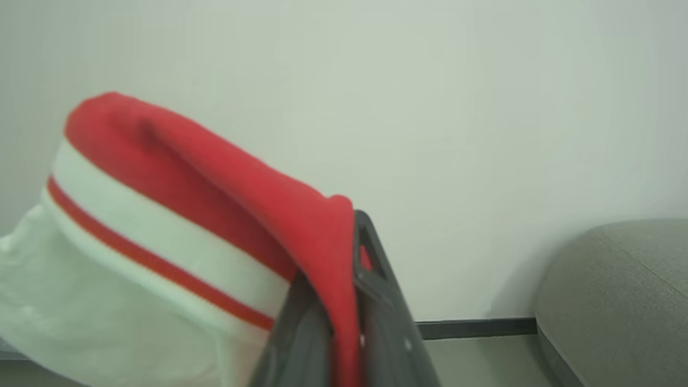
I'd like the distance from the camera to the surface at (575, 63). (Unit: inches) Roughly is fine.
approximately 22 in
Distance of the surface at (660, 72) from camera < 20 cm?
no
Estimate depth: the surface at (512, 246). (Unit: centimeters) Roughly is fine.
approximately 70 cm
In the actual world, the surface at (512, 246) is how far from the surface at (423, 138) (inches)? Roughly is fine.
approximately 12 in
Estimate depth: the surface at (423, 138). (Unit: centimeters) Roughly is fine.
approximately 59 cm
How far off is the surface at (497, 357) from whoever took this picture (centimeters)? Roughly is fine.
approximately 76 cm
